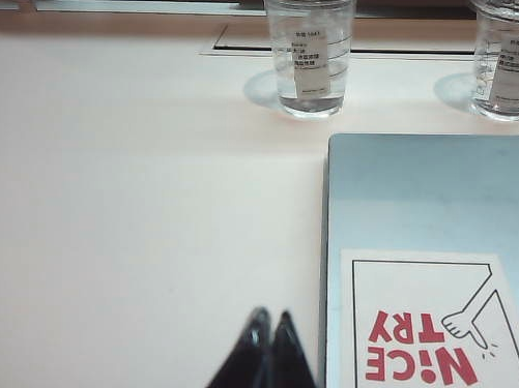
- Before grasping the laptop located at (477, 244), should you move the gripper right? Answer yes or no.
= Yes.
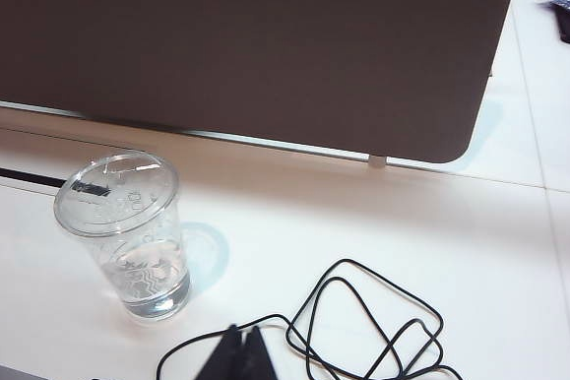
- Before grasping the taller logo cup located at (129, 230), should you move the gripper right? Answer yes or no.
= No.
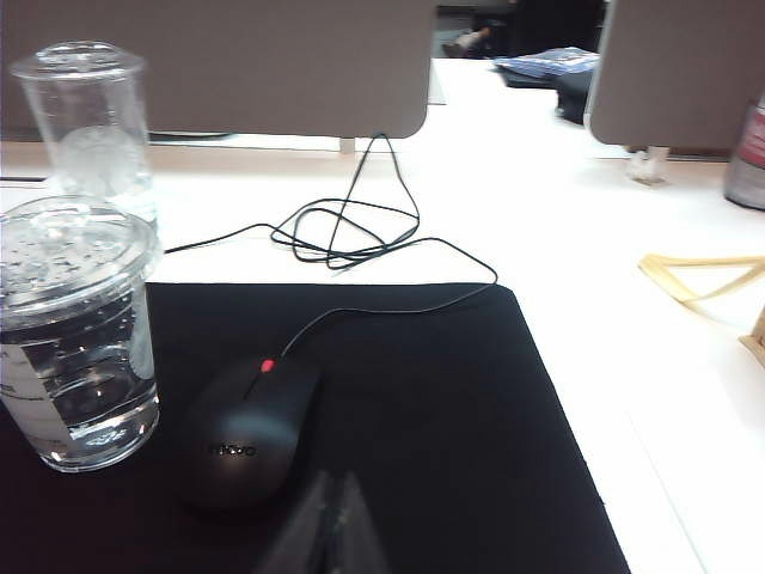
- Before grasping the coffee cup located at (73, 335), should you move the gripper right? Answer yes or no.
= No.
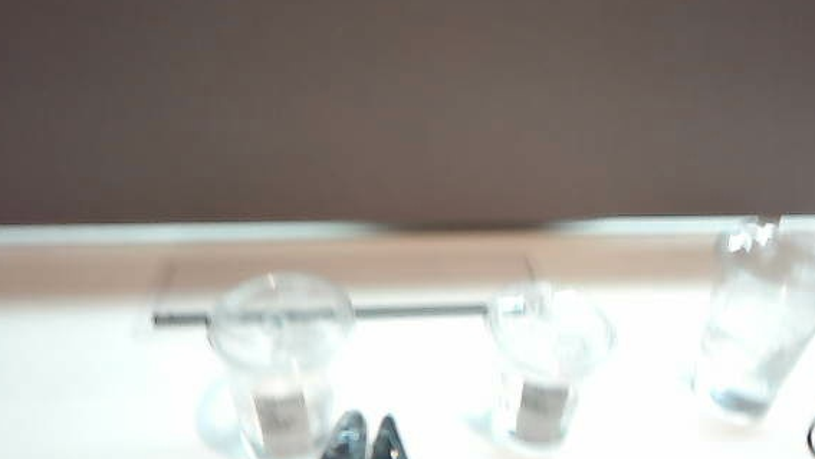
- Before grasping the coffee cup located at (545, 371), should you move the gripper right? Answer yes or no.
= Yes.
